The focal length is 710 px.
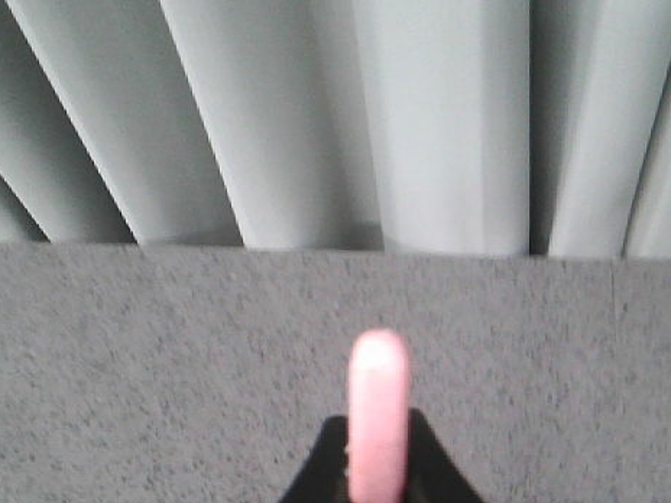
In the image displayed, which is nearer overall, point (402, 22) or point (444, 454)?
point (444, 454)

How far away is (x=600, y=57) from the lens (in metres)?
0.328

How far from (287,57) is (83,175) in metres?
0.192

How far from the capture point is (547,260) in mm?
419

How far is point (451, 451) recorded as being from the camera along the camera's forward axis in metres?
0.346

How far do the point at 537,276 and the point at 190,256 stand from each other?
22.2 centimetres

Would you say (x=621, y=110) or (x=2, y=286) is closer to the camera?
(x=621, y=110)

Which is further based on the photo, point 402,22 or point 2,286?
point 2,286

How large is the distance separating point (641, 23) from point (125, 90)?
0.917ft

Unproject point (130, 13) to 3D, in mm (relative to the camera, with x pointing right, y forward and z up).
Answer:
(-110, 396, 128)

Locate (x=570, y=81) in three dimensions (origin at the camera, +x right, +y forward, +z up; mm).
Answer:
(118, 357, 85)

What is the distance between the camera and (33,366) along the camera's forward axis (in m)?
0.431

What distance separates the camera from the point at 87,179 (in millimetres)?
497

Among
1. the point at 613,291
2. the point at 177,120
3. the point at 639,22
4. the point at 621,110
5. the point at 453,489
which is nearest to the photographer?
the point at 453,489

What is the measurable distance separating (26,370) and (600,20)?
36.4 centimetres

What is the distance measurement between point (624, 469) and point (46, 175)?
386mm

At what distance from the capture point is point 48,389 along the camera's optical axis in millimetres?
416

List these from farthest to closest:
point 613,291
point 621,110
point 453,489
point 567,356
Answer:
point 613,291
point 567,356
point 621,110
point 453,489

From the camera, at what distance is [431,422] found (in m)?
0.358

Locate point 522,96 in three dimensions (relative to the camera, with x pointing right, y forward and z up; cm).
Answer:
(9.4, 35.8, 7.8)

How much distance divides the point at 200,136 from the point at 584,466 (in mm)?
297

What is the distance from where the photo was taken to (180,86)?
0.433 metres

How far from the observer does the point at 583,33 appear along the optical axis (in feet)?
1.098
